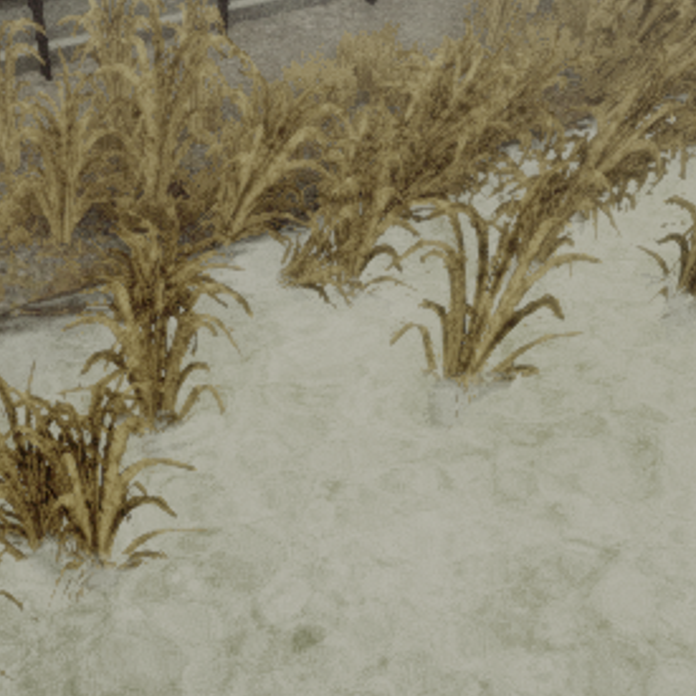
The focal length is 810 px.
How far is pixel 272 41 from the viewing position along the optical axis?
906 centimetres

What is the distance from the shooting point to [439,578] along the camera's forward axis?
496cm

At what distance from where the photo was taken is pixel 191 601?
14.8 ft

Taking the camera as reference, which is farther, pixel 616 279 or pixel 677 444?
pixel 616 279

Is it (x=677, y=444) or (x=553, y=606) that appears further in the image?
(x=677, y=444)

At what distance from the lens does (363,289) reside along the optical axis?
6.28 metres

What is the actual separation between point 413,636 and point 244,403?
2066 millimetres

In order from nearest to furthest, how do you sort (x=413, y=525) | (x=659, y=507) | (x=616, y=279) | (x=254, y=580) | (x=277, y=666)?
(x=277, y=666) → (x=254, y=580) → (x=413, y=525) → (x=659, y=507) → (x=616, y=279)

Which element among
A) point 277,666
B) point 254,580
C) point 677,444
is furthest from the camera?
point 677,444

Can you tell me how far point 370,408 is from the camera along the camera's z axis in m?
6.01

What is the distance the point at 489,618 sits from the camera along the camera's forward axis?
4804 millimetres

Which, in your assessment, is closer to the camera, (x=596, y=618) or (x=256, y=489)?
(x=596, y=618)

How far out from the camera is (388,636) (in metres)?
4.58

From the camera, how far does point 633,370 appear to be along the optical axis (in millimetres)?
6679

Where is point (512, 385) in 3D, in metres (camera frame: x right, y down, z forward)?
(1.14, 0.31, 6.39)

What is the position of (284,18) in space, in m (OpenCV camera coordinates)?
(-0.80, -3.66, 9.48)

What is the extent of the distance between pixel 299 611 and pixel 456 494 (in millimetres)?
1416

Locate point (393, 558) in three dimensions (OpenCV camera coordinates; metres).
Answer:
(0.24, 1.29, 5.02)

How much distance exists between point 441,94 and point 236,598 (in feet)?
13.1

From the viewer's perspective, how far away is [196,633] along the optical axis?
4.35 metres

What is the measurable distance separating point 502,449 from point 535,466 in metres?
0.24

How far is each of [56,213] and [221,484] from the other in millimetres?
2334

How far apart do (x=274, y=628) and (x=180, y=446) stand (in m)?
1.50
